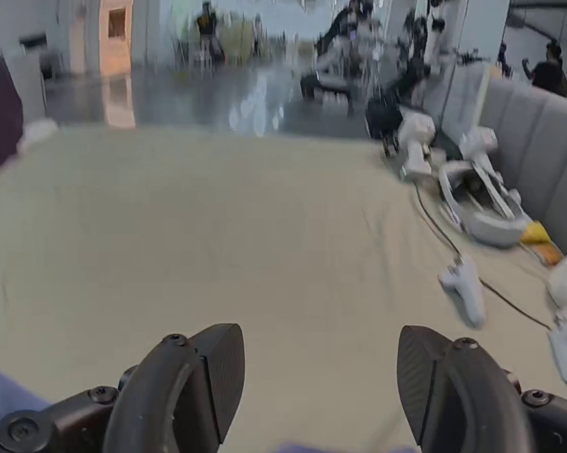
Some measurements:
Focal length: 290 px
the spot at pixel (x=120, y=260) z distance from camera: 44.4 centimeters.
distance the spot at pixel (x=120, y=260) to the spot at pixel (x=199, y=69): 604.2 centimeters.
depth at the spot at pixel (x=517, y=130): 64.4 centimeters.
